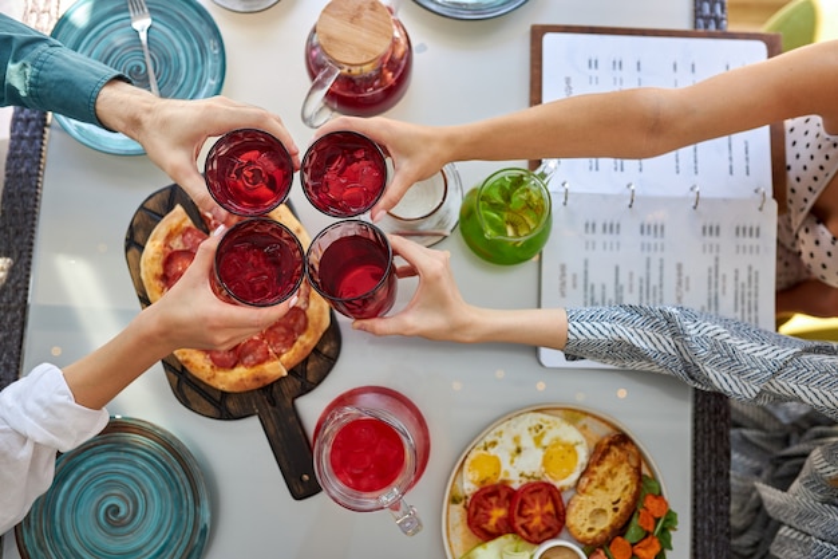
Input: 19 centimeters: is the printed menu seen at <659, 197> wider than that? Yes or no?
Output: yes
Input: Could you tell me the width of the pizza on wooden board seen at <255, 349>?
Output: around 22 centimeters
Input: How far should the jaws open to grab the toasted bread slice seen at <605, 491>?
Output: around 7 centimeters
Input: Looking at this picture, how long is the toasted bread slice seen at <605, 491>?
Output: around 13 centimeters
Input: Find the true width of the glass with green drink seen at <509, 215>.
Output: around 10 centimeters
